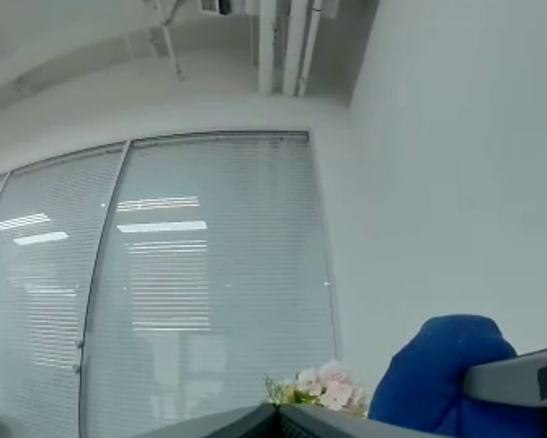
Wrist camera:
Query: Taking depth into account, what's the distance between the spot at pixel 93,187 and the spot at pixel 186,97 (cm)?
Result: 86.0 centimeters
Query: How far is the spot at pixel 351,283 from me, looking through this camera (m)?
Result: 0.980 meters
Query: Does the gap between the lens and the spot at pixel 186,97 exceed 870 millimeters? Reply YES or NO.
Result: YES
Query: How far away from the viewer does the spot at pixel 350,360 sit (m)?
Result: 0.806 meters
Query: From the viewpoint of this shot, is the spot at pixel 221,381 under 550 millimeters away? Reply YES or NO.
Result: NO
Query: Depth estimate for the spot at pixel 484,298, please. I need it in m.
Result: 0.516 meters
